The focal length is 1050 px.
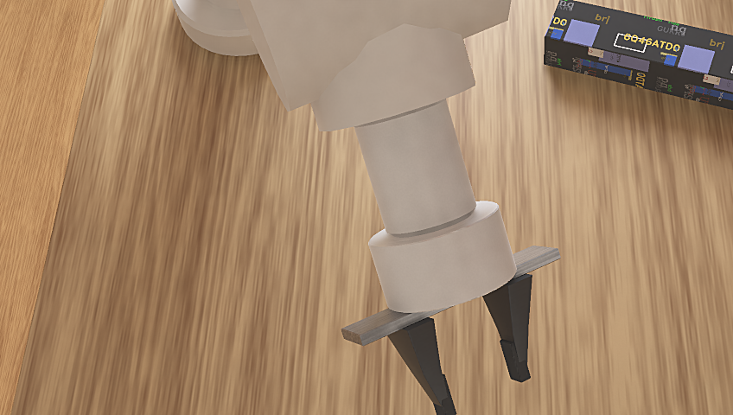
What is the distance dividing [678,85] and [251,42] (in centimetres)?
37.2

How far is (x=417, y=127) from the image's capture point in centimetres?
49.2

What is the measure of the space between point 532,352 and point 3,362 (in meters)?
1.317

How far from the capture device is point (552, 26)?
880 mm

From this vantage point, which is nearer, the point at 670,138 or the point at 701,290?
the point at 701,290

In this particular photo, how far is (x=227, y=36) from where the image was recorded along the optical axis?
93.2 centimetres

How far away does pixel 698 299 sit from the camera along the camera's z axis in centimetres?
78.2

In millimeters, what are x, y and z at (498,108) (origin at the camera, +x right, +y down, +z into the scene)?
(113, -84, 893)

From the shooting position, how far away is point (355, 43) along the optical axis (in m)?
0.466

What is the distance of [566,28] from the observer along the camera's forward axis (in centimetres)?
87.7

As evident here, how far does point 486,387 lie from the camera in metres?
0.769

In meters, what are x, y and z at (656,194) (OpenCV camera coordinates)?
(0.231, -0.011, 0.831)

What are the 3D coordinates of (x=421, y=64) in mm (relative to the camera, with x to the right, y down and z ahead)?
(25, -65, 473)

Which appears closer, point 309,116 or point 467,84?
point 467,84

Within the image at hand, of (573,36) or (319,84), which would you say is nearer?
(319,84)

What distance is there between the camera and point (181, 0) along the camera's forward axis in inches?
37.64

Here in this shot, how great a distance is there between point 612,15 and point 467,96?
5.46 inches

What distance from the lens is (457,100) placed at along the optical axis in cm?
90.2

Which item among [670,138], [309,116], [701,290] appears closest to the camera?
[701,290]

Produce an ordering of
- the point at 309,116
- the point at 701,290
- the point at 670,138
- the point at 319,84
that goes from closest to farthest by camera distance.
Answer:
the point at 319,84
the point at 701,290
the point at 670,138
the point at 309,116

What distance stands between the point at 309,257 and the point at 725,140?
35.1 cm

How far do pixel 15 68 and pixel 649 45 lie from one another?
5.409 feet

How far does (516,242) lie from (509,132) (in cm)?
10.5
